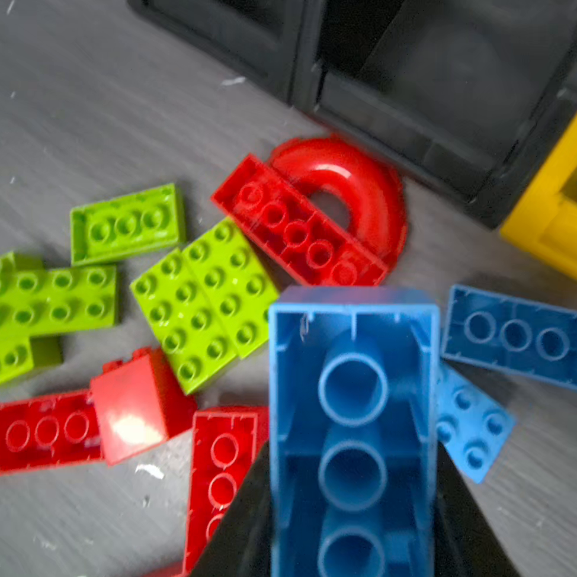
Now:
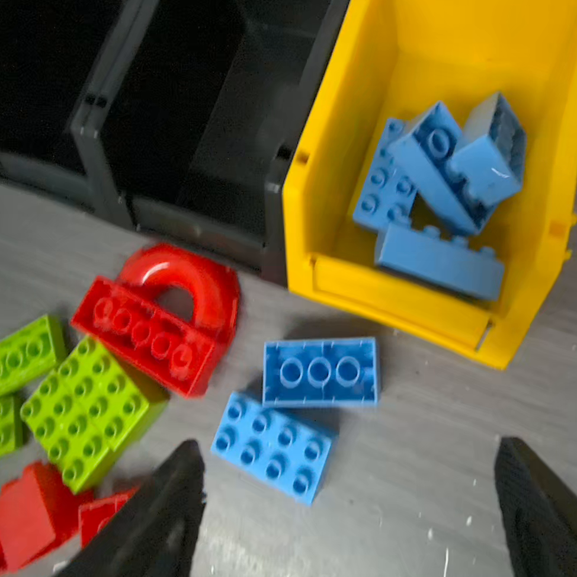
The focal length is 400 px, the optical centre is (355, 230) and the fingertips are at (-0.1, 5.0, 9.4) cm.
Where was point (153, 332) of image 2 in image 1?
[311, 237]
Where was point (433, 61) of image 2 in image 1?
out of view
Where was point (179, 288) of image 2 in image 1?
[333, 196]
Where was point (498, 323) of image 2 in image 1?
out of view
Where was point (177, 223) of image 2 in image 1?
[373, 113]
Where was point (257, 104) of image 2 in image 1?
[440, 5]
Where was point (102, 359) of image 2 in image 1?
[241, 251]
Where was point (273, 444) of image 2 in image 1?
[444, 404]
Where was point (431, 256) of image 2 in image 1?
out of view
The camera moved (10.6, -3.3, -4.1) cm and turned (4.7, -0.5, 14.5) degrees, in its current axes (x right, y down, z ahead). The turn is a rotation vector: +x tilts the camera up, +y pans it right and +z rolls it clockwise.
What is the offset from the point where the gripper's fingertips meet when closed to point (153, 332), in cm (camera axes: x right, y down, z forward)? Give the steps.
Same point in image 1: (311, 237)
Lens distortion: small
Corrected for the turn = (311, 237) rotated by (-4.7, 0.5, -14.5) degrees = (322, 280)
Parallax in x = 322 - 153 = 169 px
Pixels from centre = 322 - 355 = -33 px
Depth = (focal length × move right - pixels from centre × move ahead) / parallax = (400 × 10.6 - (-33) × (-4.1)) / 169 = (4240 - 135.3) / 169 = 4104.7 / 169 = 24.3 cm
Right of the camera ≈ -12.2 cm
Down from the camera ≈ 5.8 cm
Offset = (right, down, depth) - fingertips = (-12.2, 5.8, 24.3) - (-0.1, 5.0, 9.4) = (-12.1, 0.8, 14.9) cm
If I closed now, would that point be between the fingertips? no
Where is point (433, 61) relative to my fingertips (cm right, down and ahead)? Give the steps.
Same point in image 1: out of view, so can't triangulate
Depth by eye ≈ 26.8 cm
Right of the camera ≈ 5.3 cm
Down from the camera ≈ -10.6 cm
Offset = (right, down, depth) - fingertips = (5.3, -10.6, 26.8) - (-0.1, 5.0, 9.4) = (5.4, -15.6, 17.4) cm
If I closed now, would that point be between the fingertips? no
